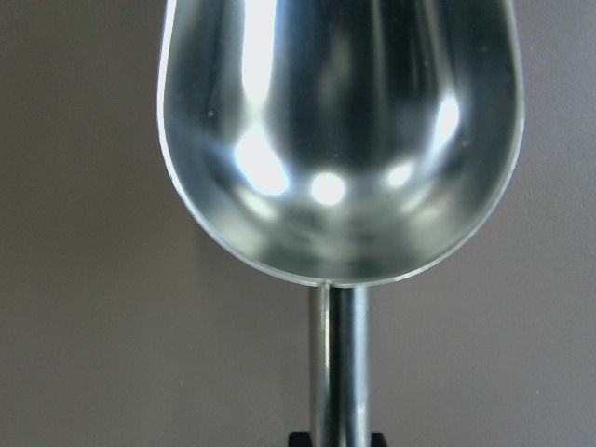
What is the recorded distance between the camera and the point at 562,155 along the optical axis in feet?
0.68

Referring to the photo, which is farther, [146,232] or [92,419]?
[92,419]

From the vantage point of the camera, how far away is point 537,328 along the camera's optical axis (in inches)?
8.93

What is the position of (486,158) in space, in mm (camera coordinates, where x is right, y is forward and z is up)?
(63, 145, 21)

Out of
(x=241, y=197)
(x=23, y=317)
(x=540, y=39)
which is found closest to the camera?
(x=241, y=197)

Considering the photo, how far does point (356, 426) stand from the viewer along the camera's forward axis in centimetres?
11.1

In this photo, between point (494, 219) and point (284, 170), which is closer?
point (284, 170)

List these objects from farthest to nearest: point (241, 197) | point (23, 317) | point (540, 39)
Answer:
point (23, 317) > point (540, 39) > point (241, 197)

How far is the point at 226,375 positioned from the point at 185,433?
42 millimetres

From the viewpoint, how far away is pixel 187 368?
225 mm

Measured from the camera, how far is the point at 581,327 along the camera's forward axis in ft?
0.75

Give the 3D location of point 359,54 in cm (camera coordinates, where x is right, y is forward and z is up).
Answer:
(2.1, 14.8, 5.8)

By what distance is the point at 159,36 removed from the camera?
190mm

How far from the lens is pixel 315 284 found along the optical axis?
0.12 metres

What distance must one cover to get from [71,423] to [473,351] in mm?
219

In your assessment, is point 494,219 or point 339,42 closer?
point 339,42

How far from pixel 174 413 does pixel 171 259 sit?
0.09 m

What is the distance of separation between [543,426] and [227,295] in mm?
191

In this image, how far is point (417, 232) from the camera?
13.9 cm

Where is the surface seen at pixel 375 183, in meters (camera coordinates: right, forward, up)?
(0.026, 0.147, 0.013)

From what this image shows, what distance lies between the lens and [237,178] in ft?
0.45

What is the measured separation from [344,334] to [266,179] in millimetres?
57

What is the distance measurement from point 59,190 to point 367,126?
0.486 ft
